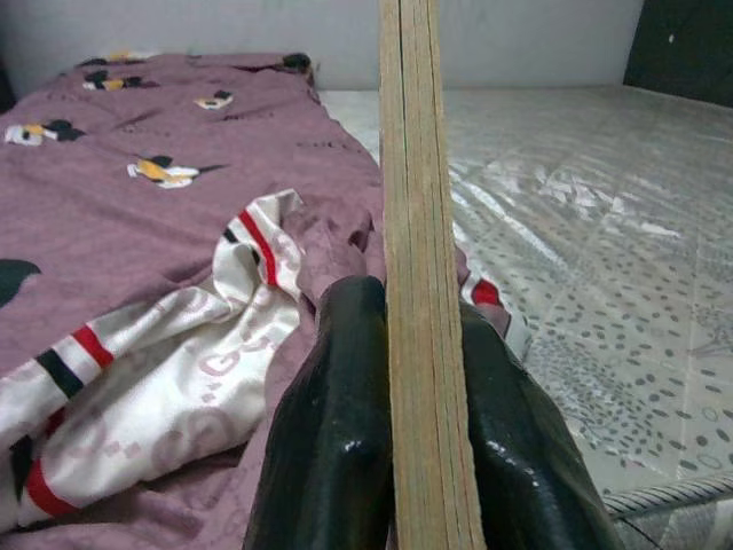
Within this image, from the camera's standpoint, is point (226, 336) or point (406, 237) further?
point (226, 336)

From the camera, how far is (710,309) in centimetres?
38.5

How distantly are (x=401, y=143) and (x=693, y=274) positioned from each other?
47.8 cm

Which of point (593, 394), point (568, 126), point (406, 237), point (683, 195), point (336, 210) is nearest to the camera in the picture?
point (406, 237)

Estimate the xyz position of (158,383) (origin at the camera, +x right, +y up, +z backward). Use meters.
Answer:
(-0.106, -0.054, -0.234)

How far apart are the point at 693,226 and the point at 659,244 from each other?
0.291 feet

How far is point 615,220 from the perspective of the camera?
1.816ft

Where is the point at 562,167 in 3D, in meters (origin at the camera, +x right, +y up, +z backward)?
(0.307, 0.171, -0.738)

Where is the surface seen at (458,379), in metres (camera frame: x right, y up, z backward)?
(0.012, -0.014, -0.061)

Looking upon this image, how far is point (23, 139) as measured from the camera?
2.407ft

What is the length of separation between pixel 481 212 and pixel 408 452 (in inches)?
20.87

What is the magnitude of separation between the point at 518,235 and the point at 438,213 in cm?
46.6

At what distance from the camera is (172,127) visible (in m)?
0.806

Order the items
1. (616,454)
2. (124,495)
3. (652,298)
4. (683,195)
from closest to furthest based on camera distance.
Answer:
(124,495), (616,454), (652,298), (683,195)

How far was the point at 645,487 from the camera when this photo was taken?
241 mm

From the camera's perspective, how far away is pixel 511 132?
96.4 centimetres

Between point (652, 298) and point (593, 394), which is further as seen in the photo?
point (652, 298)

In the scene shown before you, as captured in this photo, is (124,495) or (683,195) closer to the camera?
(124,495)

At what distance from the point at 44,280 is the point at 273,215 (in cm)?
19.6

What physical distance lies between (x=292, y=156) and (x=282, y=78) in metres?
0.627

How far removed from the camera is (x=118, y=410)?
21.8 centimetres

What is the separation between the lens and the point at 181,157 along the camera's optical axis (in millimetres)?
668

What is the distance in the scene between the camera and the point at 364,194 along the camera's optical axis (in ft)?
1.583
